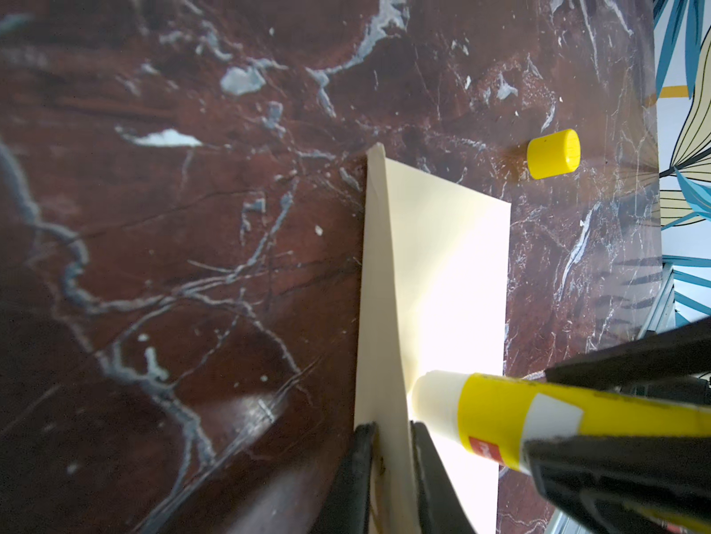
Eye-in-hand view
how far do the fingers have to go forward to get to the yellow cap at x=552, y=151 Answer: 5.5 inches
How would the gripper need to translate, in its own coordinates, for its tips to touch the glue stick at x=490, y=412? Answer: right 1.2 inches, up 0.4 inches and forward 0.0 inches
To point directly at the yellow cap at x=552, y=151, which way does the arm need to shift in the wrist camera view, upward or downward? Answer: up
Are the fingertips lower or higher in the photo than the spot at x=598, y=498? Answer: higher
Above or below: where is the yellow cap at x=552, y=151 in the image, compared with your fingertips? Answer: above
